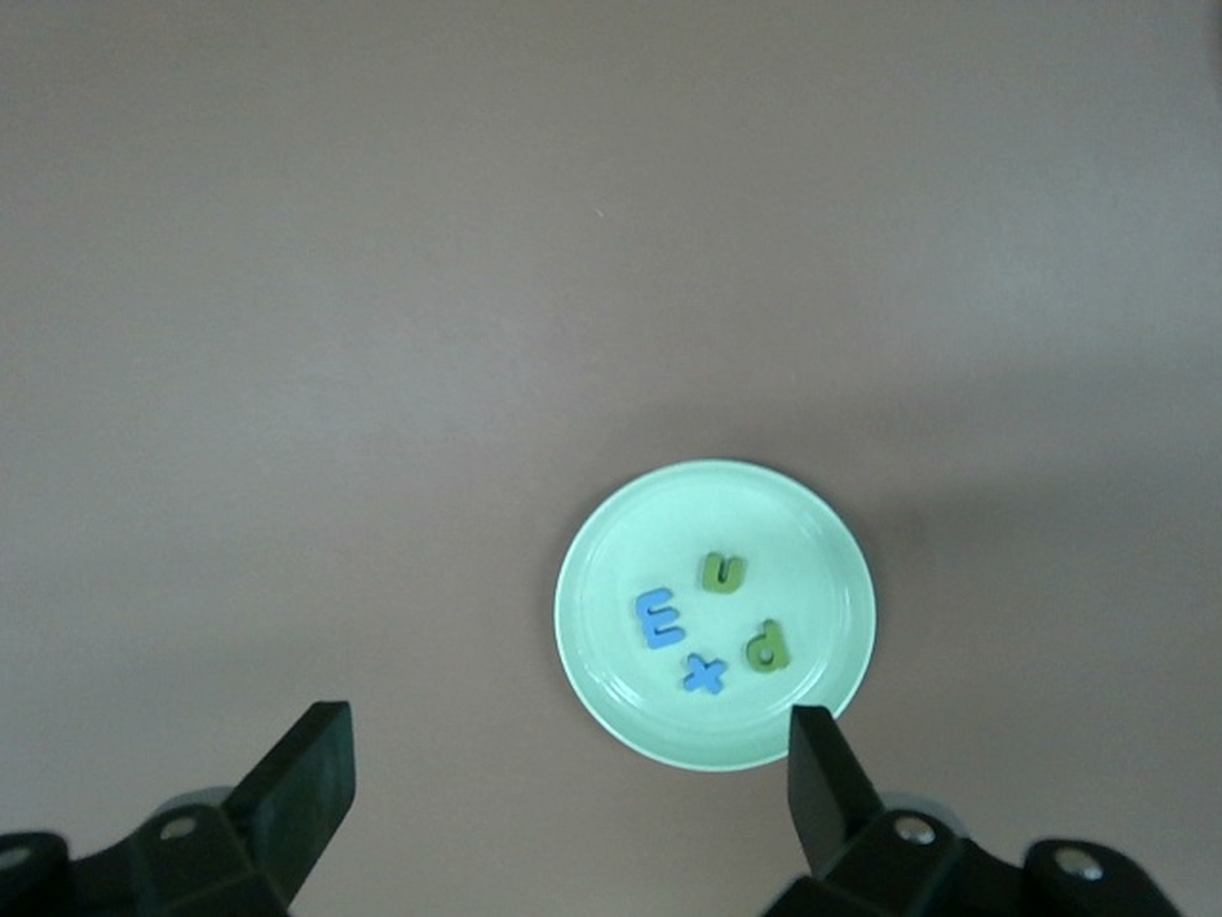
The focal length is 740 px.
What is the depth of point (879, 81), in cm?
45.1
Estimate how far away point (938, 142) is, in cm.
45.2
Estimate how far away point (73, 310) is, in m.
0.500
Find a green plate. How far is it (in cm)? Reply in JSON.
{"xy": [690, 648], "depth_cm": 48.9}
